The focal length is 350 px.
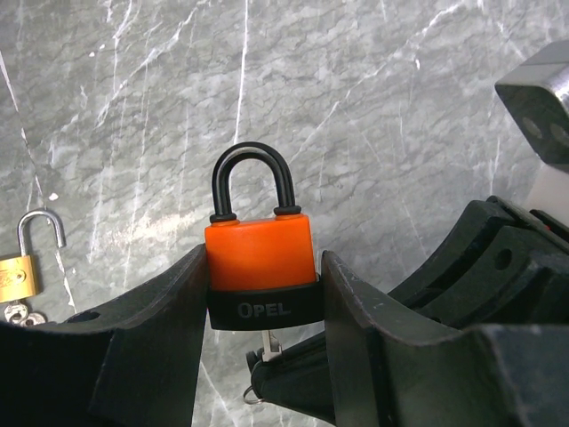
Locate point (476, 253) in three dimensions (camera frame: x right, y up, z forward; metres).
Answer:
(0.072, -0.014, 0.128)

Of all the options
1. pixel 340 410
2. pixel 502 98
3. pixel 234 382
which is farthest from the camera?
pixel 234 382

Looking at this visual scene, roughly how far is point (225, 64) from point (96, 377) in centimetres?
28.7

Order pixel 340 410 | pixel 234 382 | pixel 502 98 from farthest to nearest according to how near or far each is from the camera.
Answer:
1. pixel 234 382
2. pixel 502 98
3. pixel 340 410

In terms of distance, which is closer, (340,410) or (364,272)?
(340,410)

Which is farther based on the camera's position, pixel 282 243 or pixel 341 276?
pixel 282 243

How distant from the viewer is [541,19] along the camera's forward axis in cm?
32.6

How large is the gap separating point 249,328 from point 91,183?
0.216 meters

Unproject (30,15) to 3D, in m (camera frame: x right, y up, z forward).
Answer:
(-0.208, 0.165, 0.284)

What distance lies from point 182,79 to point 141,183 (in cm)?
9.4

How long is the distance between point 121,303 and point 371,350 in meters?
0.061

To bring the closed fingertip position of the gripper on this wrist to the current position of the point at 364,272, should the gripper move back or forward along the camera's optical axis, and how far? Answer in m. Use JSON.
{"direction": "forward", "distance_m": 0.144}

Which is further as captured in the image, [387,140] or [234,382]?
[387,140]

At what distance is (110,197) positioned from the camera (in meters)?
0.279

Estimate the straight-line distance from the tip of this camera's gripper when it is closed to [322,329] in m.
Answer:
0.161

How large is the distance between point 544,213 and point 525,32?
0.289 m

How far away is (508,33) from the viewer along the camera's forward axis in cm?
32.2

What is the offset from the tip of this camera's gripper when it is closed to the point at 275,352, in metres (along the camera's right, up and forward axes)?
(0.002, -0.044, 0.006)

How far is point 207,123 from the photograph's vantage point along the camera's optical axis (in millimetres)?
291

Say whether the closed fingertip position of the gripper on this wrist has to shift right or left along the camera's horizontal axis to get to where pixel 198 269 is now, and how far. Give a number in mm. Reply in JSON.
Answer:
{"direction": "left", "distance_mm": 23}

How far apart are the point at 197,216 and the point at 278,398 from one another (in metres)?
0.170

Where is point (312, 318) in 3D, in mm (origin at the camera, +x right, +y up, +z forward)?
(11, -39, 133)

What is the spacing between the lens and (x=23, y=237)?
27.0 centimetres

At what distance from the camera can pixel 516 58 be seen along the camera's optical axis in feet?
1.052

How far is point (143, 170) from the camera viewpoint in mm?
283

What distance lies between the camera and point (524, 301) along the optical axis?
0.103 metres

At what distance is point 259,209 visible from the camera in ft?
0.948
